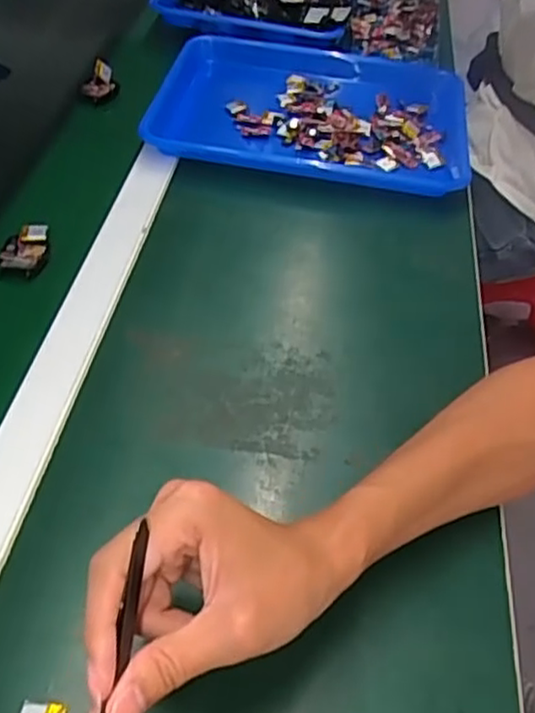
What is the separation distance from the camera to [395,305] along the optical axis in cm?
56.4

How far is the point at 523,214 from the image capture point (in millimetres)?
941

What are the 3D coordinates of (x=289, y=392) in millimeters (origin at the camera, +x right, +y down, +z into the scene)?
(16, 26, 495)

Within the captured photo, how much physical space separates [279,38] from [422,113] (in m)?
0.207

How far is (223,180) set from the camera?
0.671 m

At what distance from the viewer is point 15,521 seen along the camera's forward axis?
1.372ft

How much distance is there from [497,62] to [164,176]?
2.301ft

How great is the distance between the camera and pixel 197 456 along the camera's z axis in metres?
0.458

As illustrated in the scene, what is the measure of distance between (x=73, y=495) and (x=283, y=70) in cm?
58.3

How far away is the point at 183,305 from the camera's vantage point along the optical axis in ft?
1.799

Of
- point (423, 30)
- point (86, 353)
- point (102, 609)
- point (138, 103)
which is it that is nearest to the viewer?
point (102, 609)

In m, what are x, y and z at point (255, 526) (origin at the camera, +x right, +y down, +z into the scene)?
(-0.006, 0.080, 0.320)

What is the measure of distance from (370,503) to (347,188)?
1.293ft

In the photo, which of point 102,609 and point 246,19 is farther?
point 246,19

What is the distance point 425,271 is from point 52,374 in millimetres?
325

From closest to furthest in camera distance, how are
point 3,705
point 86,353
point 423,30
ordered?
point 3,705 → point 86,353 → point 423,30

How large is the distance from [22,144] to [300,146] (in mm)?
473

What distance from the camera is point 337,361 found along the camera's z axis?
1.701 feet

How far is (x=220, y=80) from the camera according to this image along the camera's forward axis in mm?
789

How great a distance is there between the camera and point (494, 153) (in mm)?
940

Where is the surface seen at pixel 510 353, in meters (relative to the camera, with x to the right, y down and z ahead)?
(0.546, -0.008, 1.511)

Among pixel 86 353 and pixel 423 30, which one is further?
pixel 423 30

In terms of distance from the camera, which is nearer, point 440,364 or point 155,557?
point 155,557
